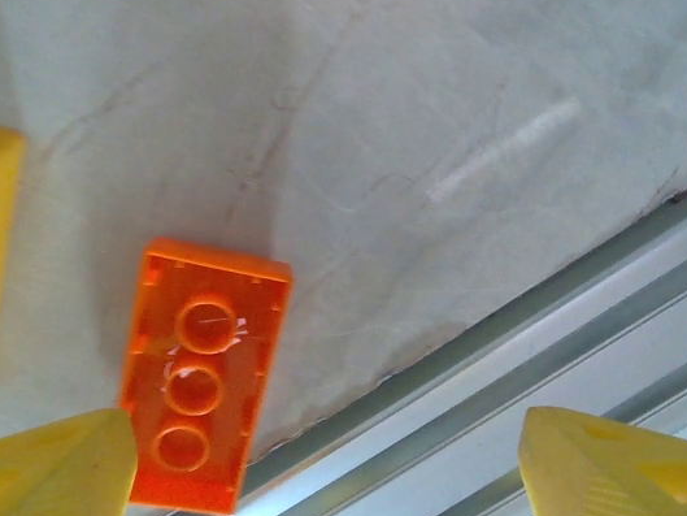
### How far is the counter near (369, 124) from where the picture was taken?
11.4 centimeters

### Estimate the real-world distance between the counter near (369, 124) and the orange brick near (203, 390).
7.1 centimeters

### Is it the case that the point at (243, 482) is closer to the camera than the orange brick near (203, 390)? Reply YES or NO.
NO

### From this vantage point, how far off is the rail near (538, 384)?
14.2 centimeters

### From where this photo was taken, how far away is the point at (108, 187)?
11.0 centimeters

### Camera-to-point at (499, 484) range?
15.1 centimeters

